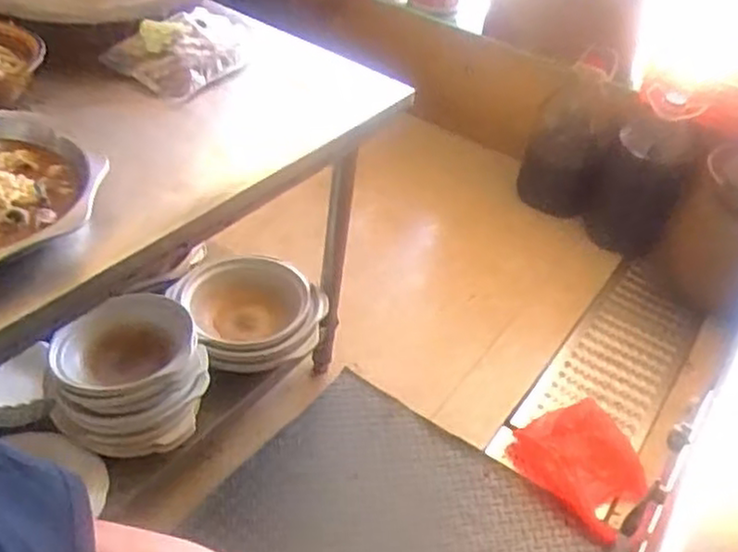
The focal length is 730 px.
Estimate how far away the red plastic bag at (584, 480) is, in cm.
167.3
